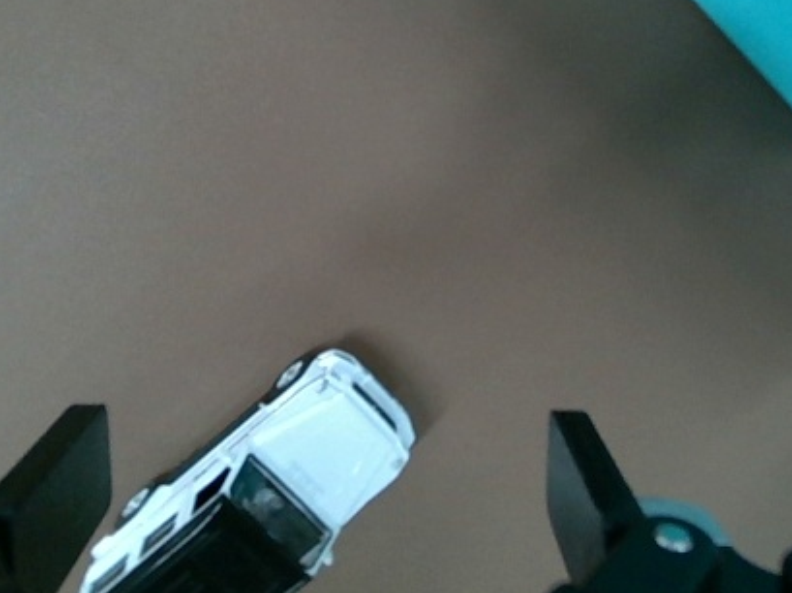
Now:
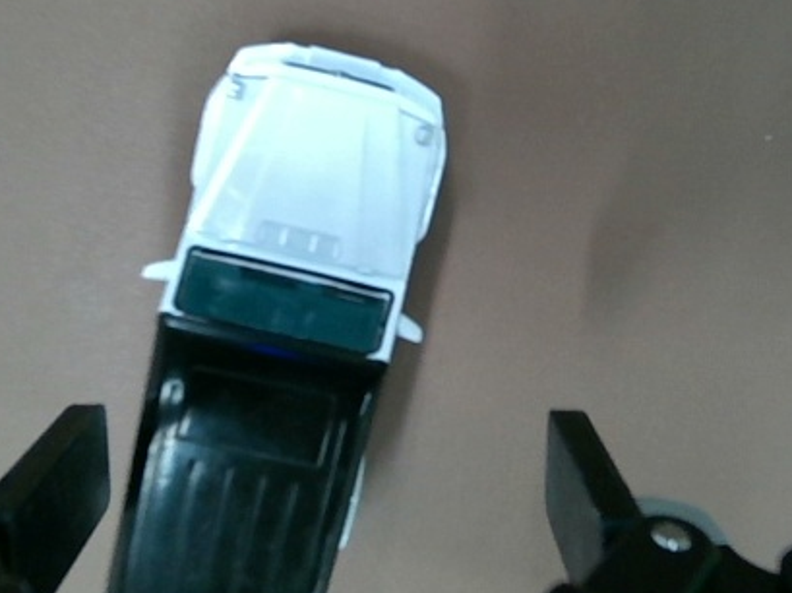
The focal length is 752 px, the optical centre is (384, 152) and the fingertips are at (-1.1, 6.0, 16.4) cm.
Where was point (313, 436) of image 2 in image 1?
out of view
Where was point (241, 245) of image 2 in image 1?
[274, 467]
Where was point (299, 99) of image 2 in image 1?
[347, 411]
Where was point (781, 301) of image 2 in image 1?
out of view
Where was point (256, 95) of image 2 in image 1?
[328, 398]
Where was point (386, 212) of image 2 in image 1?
[353, 491]
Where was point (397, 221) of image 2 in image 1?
[355, 498]
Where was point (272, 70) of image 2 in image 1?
[344, 388]
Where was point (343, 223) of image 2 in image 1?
[330, 485]
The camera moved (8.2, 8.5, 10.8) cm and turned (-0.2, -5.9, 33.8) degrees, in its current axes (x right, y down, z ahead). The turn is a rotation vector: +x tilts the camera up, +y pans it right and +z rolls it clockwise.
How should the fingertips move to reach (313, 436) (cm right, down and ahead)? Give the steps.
Match in image 1: out of view, so can't triangulate
Estimated depth ≈ 14.0 cm
Right of the camera = (x - centre x) × depth / focal length = (313 - 384) × 14.0 / 752 = -1.3 cm
Down from the camera = (y - centre y) × depth / focal length = (436 - 152) × 14.0 / 752 = 5.3 cm
Offset = (right, down, depth) - fingertips = (-1.3, 5.3, 14.0) - (-1.1, 6.0, 16.4) = (-0.2, -0.7, -2.4) cm
Between the fingers? yes
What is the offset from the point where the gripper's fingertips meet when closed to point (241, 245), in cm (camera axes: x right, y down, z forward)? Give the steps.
Match in image 1: (274, 467)
Lens distortion: small
Without the rotation = (274, 467) rotated by (0.2, 5.9, -33.8) degrees = (541, 451)
Shift in x = 541 - 241 = 300 px
Pixels from centre = 541 - 384 = 157 px
Depth = (focal length × move right - pixels from centre × move ahead) / shift = (752 × 8.2 - 157 × 10.8) / 300 = (6166.4 - 1695.6) / 300 = 4470.8 / 300 = 14.9 cm
Right of the camera = (x - centre x) × depth / focal length = (241 - 384) × 14.9 / 752 = -2.8 cm
Down from the camera = (y - centre y) × depth / focal length = (245 - 152) × 14.9 / 752 = 1.8 cm
Offset = (right, down, depth) - fingertips = (-2.8, 1.8, 14.9) - (-1.1, 6.0, 16.4) = (-1.7, -4.2, -1.5) cm
Between the fingers? no
